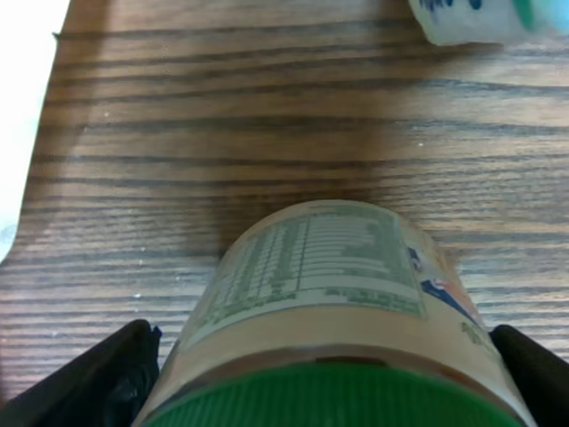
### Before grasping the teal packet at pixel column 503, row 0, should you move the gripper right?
yep

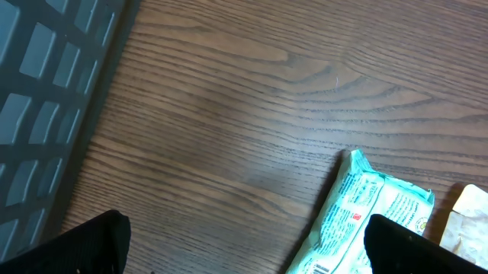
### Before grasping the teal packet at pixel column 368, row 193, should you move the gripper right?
yep

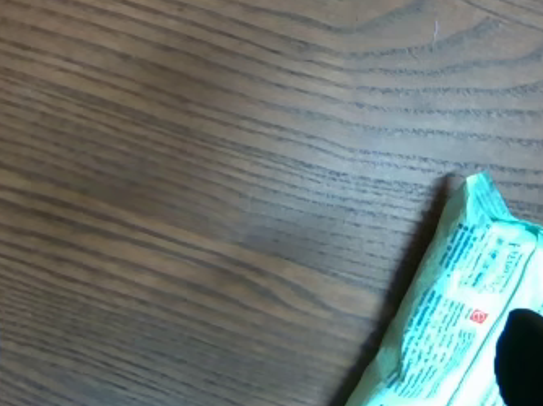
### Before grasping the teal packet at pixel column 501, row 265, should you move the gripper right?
yep

